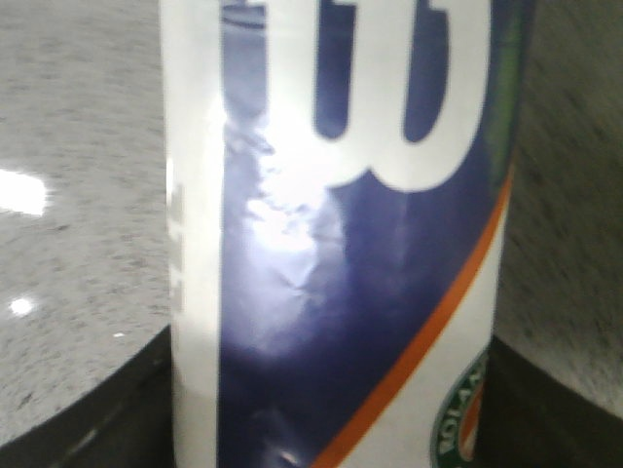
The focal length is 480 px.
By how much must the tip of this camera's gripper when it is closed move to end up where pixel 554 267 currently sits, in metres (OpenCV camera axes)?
(0.084, -0.016, 0.054)

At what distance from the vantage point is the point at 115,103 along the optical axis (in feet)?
0.681

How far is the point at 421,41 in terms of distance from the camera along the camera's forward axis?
7.3 centimetres

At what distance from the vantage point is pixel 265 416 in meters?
0.085

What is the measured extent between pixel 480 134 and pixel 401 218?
0.018 metres

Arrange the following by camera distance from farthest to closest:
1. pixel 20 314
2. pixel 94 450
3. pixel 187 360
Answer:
pixel 20 314 > pixel 187 360 > pixel 94 450

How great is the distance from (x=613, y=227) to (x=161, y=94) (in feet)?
0.592

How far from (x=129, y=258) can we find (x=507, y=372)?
6.97 inches

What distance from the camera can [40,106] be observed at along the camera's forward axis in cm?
21.8

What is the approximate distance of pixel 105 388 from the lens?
7.7 cm

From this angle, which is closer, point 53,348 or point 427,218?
point 427,218

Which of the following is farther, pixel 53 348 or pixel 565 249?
pixel 53 348

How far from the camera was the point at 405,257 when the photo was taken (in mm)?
78

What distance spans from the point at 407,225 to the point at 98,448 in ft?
0.178

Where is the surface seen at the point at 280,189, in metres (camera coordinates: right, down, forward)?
(-0.004, -0.005, 0.077)

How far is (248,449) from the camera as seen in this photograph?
0.247 ft

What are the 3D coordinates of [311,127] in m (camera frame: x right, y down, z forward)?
(0.001, -0.015, 0.075)

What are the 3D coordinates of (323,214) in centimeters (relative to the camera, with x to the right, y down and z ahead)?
(0.2, -0.1, 7.7)

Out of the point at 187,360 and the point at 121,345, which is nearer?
the point at 187,360

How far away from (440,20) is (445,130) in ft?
0.053

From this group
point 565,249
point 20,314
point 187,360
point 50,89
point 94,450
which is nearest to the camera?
point 94,450

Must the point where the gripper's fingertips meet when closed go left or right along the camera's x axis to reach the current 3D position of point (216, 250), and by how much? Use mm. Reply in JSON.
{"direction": "left", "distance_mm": 18}

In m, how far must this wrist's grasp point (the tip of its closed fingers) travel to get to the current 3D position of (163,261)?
0.117

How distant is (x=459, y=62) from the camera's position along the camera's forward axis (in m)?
0.074

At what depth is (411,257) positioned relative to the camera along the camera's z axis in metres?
0.078

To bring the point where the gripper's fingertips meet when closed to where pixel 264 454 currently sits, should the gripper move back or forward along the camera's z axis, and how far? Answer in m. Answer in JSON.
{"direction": "back", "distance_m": 0.030}

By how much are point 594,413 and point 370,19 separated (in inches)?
2.54
